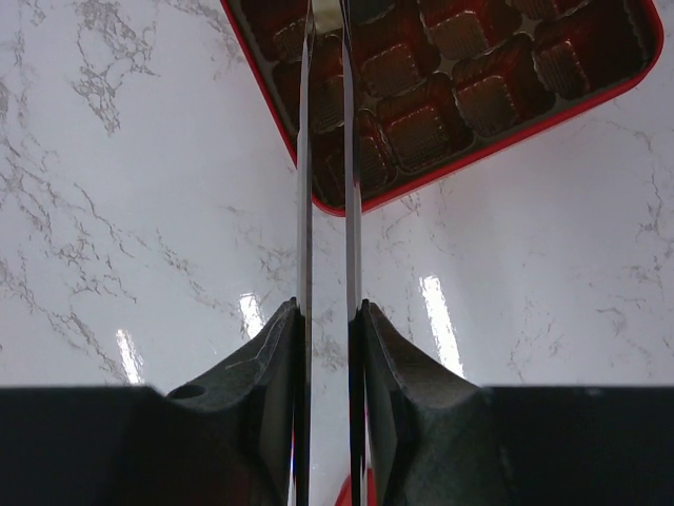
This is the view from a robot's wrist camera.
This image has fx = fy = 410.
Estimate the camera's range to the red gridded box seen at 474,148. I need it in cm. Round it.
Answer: Close to 21 cm.
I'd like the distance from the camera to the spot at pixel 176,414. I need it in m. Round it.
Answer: Approximately 0.04 m.
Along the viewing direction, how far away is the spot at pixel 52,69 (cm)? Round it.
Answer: It's about 30 cm away.
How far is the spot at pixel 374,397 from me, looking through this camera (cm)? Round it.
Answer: Estimated at 10 cm.
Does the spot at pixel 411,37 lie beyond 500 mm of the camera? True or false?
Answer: False.
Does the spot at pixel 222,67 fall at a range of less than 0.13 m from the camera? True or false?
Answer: False.
